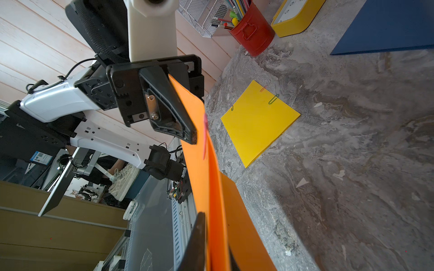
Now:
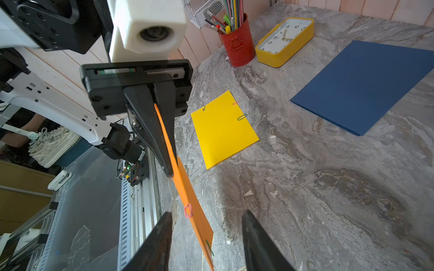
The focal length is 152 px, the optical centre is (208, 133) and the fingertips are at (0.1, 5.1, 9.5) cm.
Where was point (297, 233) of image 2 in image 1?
[400, 226]
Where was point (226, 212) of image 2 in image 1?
[277, 213]
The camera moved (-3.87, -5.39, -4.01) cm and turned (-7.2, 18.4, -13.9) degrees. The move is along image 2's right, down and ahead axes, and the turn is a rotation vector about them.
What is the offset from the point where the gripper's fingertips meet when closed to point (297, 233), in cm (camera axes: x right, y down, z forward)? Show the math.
Match in image 1: (400, 226)
Lens distortion: small, but non-square pixels can throw off triangulation
Estimated depth ~ 25.2 cm
Right of the camera ~ 14.8 cm
Down from the camera ~ 15.5 cm
From the fingertips = (right, down, depth) - fingertips = (14.8, 15.5, 25.2) - (0.1, 5.1, 9.5) = (14.7, 10.4, 15.7) cm
Between the fingers? no
